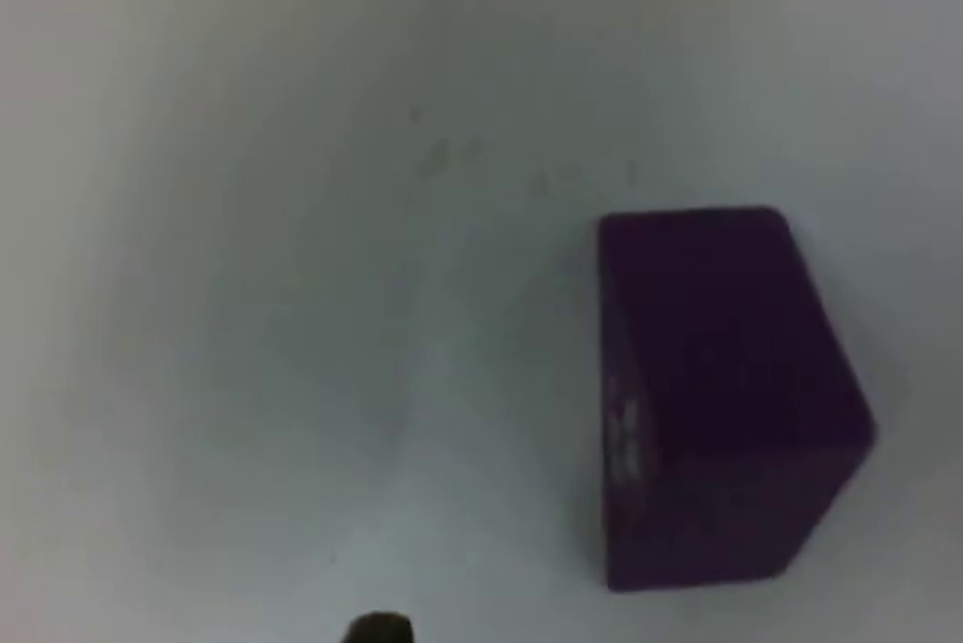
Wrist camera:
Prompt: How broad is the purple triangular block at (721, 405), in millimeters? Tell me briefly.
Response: The purple triangular block at (721, 405) is approximately 37 millimeters in width.

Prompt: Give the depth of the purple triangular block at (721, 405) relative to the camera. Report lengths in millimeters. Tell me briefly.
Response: In this image, the depth of the purple triangular block at (721, 405) is roughly 141 millimeters.

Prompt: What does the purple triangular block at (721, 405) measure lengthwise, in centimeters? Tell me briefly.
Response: The span of the purple triangular block at (721, 405) along its longest direction is 5.6 centimeters.

